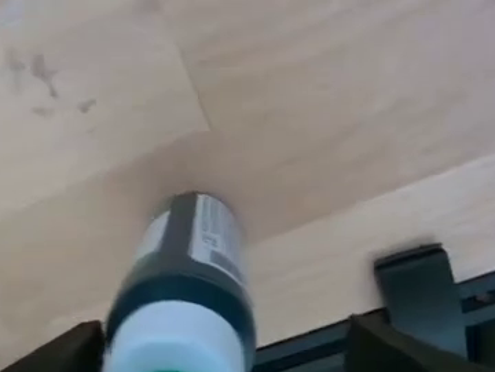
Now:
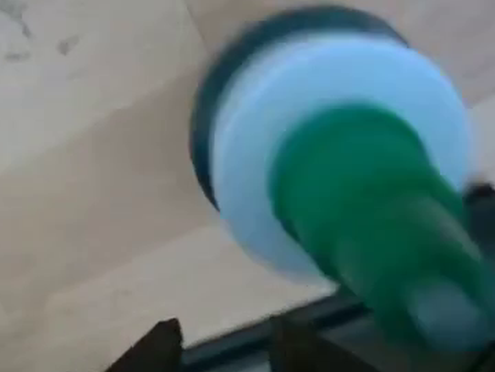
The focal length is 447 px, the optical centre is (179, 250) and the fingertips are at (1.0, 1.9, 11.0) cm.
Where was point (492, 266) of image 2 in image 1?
[436, 315]
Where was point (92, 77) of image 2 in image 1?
[104, 135]
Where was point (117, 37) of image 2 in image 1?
[130, 103]
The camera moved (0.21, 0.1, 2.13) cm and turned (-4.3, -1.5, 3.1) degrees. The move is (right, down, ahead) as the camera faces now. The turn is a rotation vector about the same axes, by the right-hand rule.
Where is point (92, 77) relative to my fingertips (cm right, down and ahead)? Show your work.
In image 1: (104, 135)
Lens distortion: small
Without the rotation = (104, 135) rotated by (4.3, 1.5, -3.1) degrees = (107, 103)
Parallax in y = 103 - 77 = 26 px
Pixels from centre = 103 - 250 = -147 px
Depth = (focal length · move down - pixels from centre · move ahead) / parallax = (447 · 0.1 - (-147) · 2.13) / 26 = (44.7 - (-313.11)) / 26 = 357.81 / 26 = 13.8 cm
Right of the camera = (x - centre x) · depth / focal length = (92 - 179) · 13.8 / 447 = -2.7 cm
Down from the camera = (y - centre y) · depth / focal length = (77 - 250) · 13.8 / 447 = -5.3 cm
Offset = (right, down, depth) - fingertips = (-2.7, -5.3, 13.8) - (1.0, 1.9, 11.0) = (-3.7, -7.2, 2.8) cm
Is that point where the fingertips would close? no
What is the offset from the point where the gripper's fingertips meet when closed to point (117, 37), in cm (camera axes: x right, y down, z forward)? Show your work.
In image 1: (130, 103)
Lens distortion: small
Without the rotation = (130, 103) rotated by (4.3, 1.5, -3.1) degrees = (132, 68)
Parallax in y = 68 - 37 = 31 px
Pixels from centre = 68 - 250 = -182 px
Depth = (focal length · move down - pixels from centre · move ahead) / parallax = (447 · 0.1 - (-182) · 2.13) / 31 = (44.7 - (-387.66)) / 31 = 432.36 / 31 = 13.9 cm
Right of the camera = (x - centre x) · depth / focal length = (117 - 179) · 13.9 / 447 = -1.9 cm
Down from the camera = (y - centre y) · depth / focal length = (37 - 250) · 13.9 / 447 = -6.6 cm
Offset = (right, down, depth) - fingertips = (-1.9, -6.6, 13.9) - (1.0, 1.9, 11.0) = (-2.9, -8.5, 2.9) cm
Is that point where the fingertips would close? no
